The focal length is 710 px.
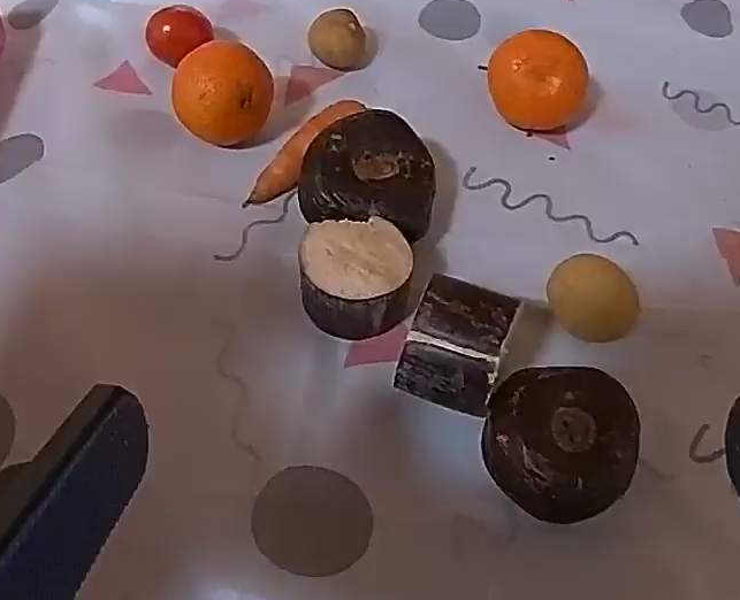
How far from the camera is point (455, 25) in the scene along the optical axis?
12.66 inches

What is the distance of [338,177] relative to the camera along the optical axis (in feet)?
0.74

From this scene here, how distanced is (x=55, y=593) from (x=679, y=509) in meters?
0.16

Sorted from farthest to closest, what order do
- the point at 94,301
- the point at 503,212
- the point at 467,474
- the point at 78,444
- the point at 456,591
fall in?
the point at 503,212 → the point at 94,301 → the point at 467,474 → the point at 456,591 → the point at 78,444

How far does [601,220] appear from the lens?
0.25 metres

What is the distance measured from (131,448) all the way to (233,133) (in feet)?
0.56

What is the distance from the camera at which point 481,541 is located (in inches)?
6.79

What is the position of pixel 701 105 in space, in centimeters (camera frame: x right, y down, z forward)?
(15.2, -8.6, 29.0)

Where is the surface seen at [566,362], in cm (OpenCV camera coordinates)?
(5.9, 2.0, 20.8)

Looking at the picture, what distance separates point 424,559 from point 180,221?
0.454 ft

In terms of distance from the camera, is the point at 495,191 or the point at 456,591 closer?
the point at 456,591

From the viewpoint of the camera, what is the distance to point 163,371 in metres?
0.20

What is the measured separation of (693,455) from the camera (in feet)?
0.61

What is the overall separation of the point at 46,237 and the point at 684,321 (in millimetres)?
218

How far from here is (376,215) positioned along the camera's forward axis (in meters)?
0.22

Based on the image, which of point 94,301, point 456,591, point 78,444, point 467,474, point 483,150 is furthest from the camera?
point 483,150

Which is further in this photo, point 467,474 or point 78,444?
point 467,474

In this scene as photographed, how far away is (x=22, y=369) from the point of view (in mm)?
198

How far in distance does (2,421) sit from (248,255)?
0.10 metres

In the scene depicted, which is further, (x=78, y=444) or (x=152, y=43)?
(x=152, y=43)

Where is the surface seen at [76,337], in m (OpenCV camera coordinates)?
(-0.091, 0.014, 0.207)

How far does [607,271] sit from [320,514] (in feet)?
0.36

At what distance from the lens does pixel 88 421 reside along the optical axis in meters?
0.10
